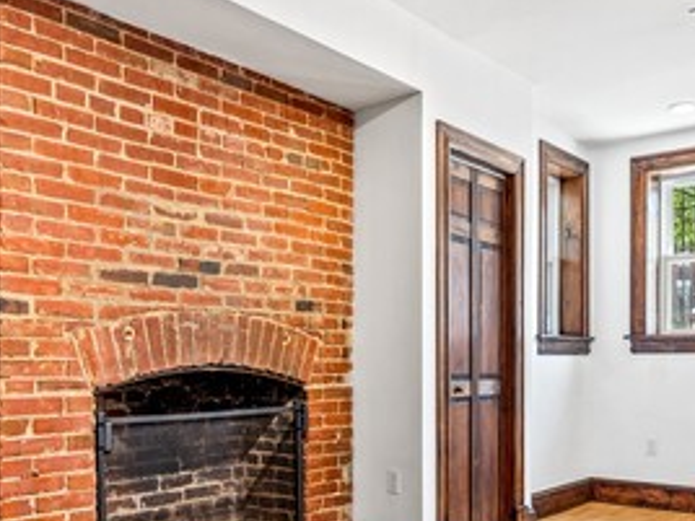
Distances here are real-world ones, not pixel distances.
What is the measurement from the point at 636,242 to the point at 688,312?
61 centimetres

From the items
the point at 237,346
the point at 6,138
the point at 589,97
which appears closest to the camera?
the point at 6,138

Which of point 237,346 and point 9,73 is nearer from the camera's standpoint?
point 9,73

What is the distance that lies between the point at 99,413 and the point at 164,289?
1.79 ft

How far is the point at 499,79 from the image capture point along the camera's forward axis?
14.5 feet

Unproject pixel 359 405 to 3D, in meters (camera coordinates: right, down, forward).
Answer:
(0.07, 0.74, 3.92)

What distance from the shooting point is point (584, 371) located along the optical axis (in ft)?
18.1

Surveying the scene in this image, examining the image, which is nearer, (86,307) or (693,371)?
(86,307)

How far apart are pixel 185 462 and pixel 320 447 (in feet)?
2.07

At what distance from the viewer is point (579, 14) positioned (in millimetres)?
3704

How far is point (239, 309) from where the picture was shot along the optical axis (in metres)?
3.48

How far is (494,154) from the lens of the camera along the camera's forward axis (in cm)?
429

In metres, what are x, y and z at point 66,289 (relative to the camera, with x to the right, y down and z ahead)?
(-0.97, 0.12, 2.87)

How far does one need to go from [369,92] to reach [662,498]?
338 cm

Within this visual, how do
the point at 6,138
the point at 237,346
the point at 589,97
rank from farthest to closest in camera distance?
the point at 589,97, the point at 237,346, the point at 6,138

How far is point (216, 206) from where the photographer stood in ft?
11.3

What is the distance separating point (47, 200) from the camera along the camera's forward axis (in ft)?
9.41

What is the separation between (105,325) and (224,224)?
741mm

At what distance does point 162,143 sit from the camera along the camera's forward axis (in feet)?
10.7

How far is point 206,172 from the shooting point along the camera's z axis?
3421 millimetres

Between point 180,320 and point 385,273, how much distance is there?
1.10 meters

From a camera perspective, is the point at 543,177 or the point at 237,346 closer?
the point at 237,346

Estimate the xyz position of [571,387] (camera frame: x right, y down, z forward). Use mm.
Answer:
(1587, 899, 5365)
